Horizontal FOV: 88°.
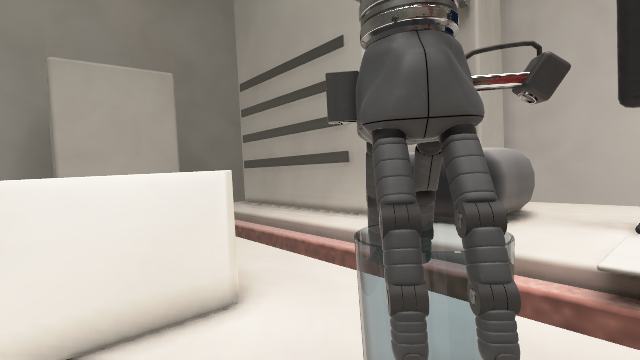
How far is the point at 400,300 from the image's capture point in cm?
14.1

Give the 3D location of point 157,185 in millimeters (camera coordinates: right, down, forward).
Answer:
(-185, 6, 381)

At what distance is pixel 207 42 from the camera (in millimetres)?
2813

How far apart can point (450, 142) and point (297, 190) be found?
4.020 ft

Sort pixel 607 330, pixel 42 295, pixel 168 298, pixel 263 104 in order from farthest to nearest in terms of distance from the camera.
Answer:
pixel 263 104, pixel 607 330, pixel 168 298, pixel 42 295

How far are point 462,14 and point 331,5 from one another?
113.6 cm

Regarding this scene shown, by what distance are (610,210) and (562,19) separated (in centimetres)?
144.5

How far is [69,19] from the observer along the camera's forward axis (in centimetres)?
221.5

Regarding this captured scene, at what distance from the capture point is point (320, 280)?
52.7 cm

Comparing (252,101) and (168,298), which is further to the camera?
(252,101)

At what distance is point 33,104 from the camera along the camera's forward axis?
6.884 feet

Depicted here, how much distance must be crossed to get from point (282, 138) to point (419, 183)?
1227 mm

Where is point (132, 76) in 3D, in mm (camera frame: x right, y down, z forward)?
(-1050, -580, 1875)

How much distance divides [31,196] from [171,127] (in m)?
1.838

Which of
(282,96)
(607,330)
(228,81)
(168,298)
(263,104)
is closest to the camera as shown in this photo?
(168,298)

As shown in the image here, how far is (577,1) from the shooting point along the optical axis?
1.833m

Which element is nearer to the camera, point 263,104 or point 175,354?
point 175,354

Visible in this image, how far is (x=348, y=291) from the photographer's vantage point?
47.5 cm

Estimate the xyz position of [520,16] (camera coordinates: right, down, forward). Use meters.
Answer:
(1.227, -1.001, 2.049)

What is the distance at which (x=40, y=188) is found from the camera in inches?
12.41

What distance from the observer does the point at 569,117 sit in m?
1.893

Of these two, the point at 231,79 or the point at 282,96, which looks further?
the point at 231,79

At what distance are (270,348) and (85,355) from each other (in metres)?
0.188
